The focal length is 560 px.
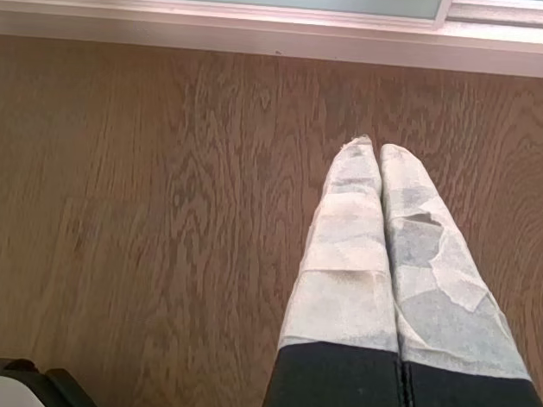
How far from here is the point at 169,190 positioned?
710 millimetres

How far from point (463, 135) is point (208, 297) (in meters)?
0.378

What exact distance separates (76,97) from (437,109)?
47.5 cm

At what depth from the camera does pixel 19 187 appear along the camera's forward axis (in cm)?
72.6

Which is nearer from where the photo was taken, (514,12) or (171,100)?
(514,12)

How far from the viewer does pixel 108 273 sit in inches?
27.13

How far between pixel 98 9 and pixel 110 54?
6.8 cm

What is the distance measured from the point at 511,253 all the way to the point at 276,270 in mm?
287

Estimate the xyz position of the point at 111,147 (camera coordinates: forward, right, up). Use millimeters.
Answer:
(731, -202, 73)

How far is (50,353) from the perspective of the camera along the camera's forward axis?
2.195ft

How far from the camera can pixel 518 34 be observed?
0.646 m

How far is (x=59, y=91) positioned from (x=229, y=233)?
0.301 meters

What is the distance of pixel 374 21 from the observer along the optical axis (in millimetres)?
678

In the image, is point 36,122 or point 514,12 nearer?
point 514,12

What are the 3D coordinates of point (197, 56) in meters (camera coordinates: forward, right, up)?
(0.756, -0.098, 0.199)

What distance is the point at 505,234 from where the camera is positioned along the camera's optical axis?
2.171 feet

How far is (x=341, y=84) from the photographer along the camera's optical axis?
72.8 cm

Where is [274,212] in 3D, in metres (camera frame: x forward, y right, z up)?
(0.692, 0.006, -0.011)

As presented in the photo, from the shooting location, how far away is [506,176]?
0.679 meters

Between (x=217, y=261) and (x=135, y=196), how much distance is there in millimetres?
134
